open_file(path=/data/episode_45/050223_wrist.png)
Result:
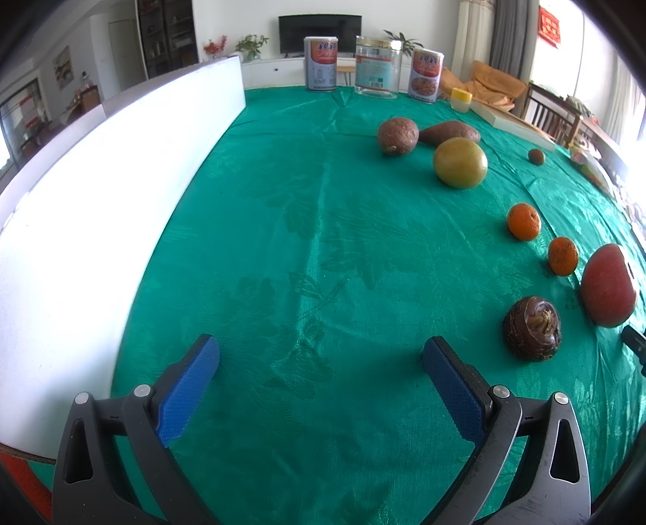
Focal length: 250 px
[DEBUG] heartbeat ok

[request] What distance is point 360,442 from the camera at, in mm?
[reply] 86 millimeters
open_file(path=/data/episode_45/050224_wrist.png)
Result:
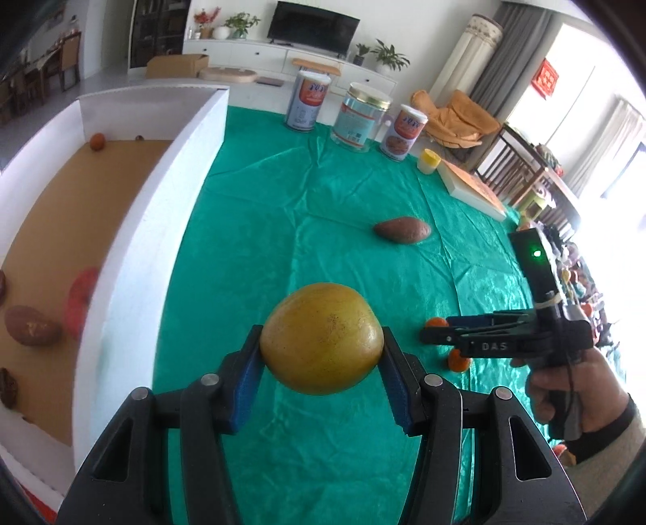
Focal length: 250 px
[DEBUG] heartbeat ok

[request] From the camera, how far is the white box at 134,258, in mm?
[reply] 127 millimeters
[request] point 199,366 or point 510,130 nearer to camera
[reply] point 199,366
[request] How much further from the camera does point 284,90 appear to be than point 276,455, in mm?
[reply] 1767 millimeters
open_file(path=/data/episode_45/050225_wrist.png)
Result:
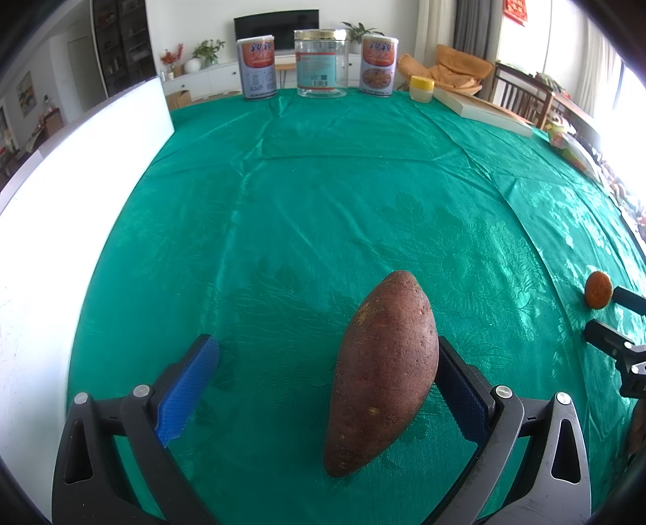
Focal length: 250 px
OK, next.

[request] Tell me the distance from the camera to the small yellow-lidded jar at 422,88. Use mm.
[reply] 344 millimeters
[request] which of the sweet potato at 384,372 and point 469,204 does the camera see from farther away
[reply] point 469,204
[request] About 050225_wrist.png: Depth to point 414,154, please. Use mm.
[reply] 225 millimeters
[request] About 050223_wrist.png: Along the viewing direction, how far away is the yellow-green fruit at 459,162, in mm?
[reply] 172 millimeters
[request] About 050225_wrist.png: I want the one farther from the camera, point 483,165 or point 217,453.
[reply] point 483,165
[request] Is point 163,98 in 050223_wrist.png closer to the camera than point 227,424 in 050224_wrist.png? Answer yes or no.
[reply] no
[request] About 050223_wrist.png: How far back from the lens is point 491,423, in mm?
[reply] 50 millimeters
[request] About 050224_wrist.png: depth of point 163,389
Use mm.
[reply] 161 millimeters
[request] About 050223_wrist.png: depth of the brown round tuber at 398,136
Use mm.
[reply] 199 millimeters
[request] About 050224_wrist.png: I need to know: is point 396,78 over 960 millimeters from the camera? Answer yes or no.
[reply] yes
